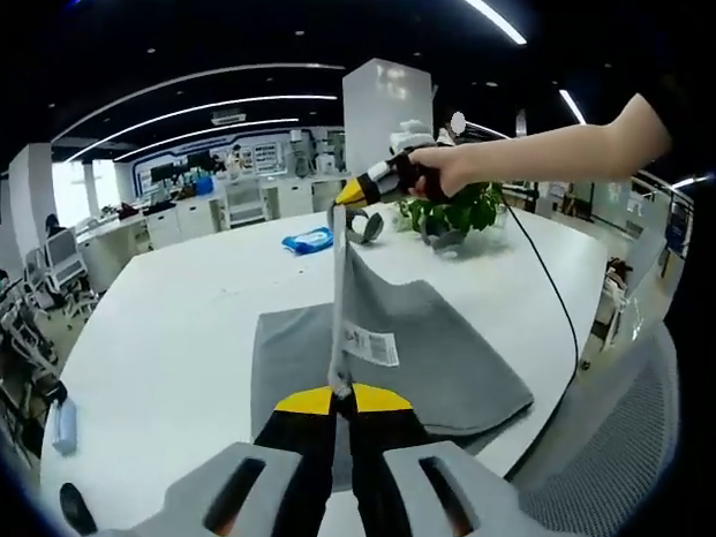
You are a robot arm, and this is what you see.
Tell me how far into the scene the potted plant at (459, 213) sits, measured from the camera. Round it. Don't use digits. sixty-nine centimetres
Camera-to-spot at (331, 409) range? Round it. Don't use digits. nine centimetres
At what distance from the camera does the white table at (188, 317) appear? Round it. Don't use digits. forty-three centimetres
